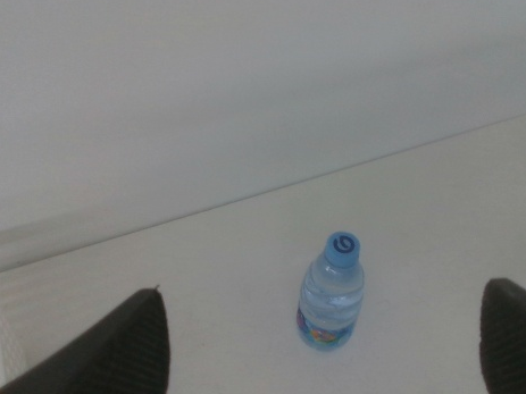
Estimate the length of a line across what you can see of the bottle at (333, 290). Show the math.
Real size ≈ 6.0 cm
Endpoints: (301, 284), (362, 296)
Apparent size = sqrt((362 - 301)^2 + (296 - 284)^2) = 62 px
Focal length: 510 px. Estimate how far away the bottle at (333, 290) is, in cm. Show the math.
Depth = focal length * real size / apparent size = 510 * 6.0 / 62 = 49.4 cm
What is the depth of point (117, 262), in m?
0.633
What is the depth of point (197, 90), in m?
0.543
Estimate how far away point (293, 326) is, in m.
0.594
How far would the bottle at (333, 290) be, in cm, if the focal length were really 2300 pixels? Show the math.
Depth = focal length * real size / apparent size = 2300 * 6.0 / 62 = 222.6 cm
